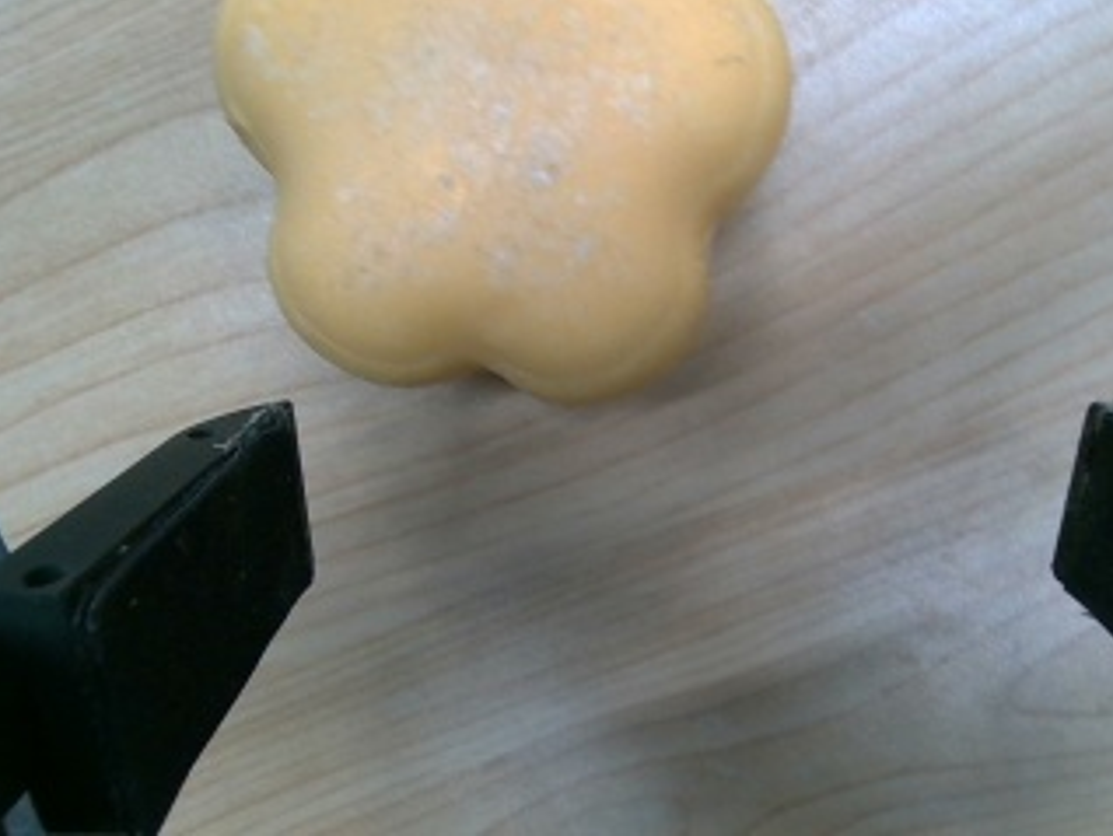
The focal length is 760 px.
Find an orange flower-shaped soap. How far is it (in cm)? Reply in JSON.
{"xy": [505, 183], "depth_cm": 7.7}
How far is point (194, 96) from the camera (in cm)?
11.3
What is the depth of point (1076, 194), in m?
0.105
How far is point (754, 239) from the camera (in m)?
0.110
